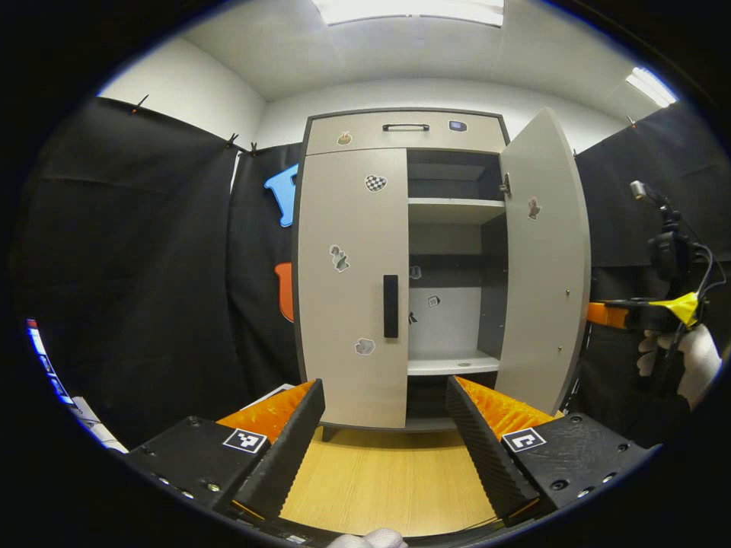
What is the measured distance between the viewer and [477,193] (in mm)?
734

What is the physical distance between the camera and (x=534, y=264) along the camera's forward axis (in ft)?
1.21

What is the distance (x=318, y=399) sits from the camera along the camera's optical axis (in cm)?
14.1

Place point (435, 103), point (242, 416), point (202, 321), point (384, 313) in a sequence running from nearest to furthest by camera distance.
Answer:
point (242, 416) < point (384, 313) < point (202, 321) < point (435, 103)

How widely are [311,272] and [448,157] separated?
1.570 ft

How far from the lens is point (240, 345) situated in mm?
1061

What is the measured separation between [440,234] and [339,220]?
0.39 metres

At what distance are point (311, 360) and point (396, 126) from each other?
0.70 m

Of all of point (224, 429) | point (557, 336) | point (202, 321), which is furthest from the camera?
point (202, 321)

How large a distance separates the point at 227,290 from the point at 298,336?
2.308ft

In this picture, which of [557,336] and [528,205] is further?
[528,205]

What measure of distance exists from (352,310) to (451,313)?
16.09 inches

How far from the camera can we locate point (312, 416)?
121mm

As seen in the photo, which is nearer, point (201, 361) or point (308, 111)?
point (201, 361)

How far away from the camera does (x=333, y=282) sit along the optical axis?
0.54 meters

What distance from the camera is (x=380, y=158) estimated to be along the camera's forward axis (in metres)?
0.52

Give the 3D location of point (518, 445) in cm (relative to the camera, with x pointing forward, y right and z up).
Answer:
(5.5, 5.5, -7.3)

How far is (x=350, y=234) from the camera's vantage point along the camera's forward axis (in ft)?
1.75

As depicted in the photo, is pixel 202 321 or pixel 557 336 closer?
pixel 557 336

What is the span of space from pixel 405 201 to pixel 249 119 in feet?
5.49

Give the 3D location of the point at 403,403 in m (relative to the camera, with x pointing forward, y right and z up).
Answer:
(0.542, 0.089, -0.378)

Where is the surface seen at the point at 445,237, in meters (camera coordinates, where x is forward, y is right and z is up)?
(0.773, 0.266, 0.142)

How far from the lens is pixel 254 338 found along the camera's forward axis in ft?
3.46
